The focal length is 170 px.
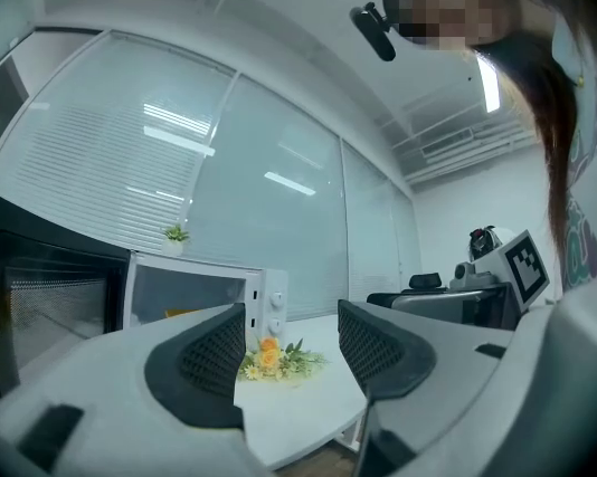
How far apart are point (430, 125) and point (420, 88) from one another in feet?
2.535

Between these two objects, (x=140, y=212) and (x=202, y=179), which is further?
(x=202, y=179)

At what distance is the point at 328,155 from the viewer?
1278 millimetres

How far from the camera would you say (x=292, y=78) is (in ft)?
3.832

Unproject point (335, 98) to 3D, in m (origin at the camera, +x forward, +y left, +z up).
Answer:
(1.601, -0.472, 1.648)

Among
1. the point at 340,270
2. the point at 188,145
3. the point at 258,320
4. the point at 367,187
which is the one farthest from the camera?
the point at 367,187

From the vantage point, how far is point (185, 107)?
2.011 ft

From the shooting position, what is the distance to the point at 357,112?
1907 millimetres

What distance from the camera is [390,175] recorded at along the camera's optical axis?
216.3 cm

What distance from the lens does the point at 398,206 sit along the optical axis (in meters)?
2.170

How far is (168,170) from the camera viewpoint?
0.568 metres

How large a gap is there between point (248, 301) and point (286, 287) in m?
0.115

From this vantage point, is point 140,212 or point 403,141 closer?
point 140,212

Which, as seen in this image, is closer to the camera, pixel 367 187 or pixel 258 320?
pixel 258 320

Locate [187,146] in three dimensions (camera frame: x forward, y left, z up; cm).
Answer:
(62.3, 51.8, 42.0)

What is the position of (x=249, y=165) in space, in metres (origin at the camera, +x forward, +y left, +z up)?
(0.822, 0.258, 0.385)

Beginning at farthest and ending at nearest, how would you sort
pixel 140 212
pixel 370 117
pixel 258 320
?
pixel 370 117, pixel 140 212, pixel 258 320

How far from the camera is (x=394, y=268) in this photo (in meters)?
1.759

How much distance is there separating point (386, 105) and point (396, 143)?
2.848ft

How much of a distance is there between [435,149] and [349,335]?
11.613 feet

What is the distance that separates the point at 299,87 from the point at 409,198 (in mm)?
2494

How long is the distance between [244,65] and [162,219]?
4.212ft

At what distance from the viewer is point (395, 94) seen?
5.495 ft
